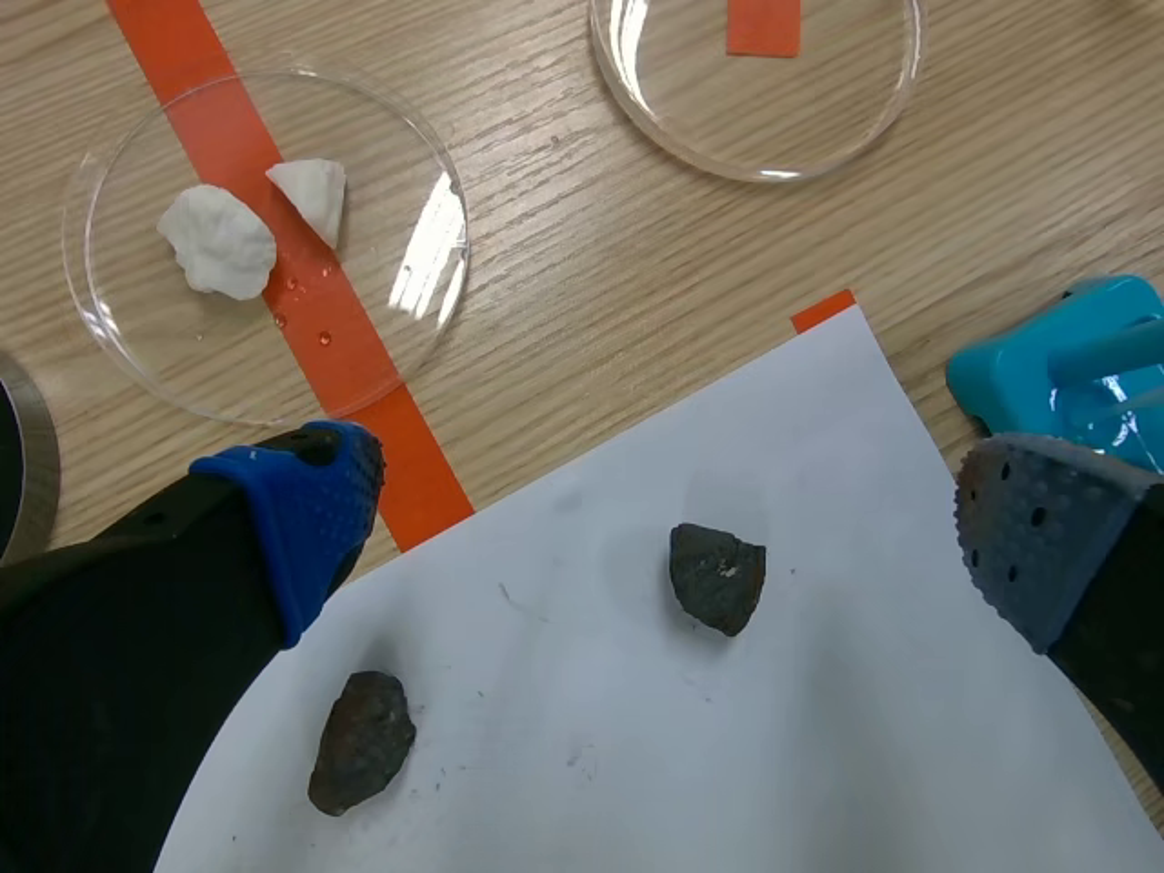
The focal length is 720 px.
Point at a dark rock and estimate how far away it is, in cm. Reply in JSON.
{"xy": [370, 732], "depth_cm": 15.0}
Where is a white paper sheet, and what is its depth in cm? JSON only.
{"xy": [879, 728], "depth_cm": 18.1}
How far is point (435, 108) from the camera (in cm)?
18.4
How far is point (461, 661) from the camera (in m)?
0.170
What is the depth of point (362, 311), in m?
0.176
